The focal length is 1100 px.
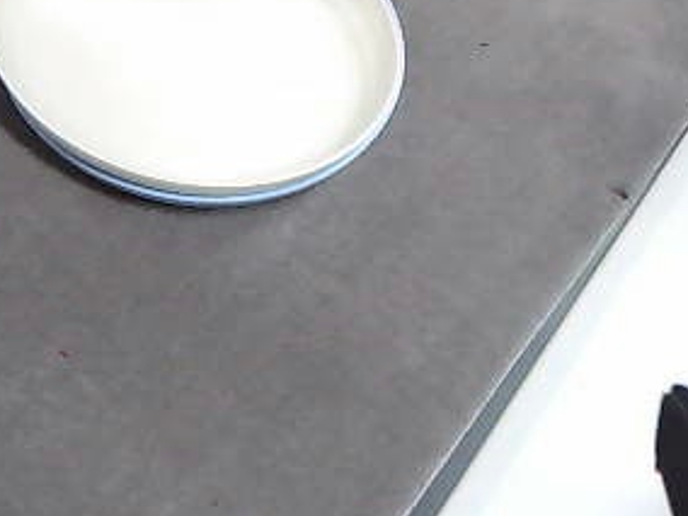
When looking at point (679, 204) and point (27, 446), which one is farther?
point (679, 204)

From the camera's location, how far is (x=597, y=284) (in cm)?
52.1

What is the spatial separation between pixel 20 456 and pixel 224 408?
82 mm

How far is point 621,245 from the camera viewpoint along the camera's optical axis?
1.755ft

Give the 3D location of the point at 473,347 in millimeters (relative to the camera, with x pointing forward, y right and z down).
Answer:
(491, 56, 39)

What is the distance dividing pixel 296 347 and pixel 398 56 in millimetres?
154

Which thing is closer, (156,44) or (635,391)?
(635,391)

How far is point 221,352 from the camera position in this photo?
46.5 centimetres

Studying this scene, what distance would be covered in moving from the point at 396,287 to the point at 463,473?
0.086m

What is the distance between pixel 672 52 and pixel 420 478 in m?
0.293

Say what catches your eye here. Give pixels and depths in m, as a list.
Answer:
- plates [192,39]: 0.536 m

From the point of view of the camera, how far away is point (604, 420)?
0.486 metres

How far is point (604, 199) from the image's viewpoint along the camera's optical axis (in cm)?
54.8

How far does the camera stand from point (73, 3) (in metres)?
0.529

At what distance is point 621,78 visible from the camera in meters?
0.593

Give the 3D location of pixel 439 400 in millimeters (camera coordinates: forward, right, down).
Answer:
(475, 40, 60)

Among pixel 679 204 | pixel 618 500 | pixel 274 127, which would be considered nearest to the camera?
pixel 618 500

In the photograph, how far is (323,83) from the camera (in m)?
0.534
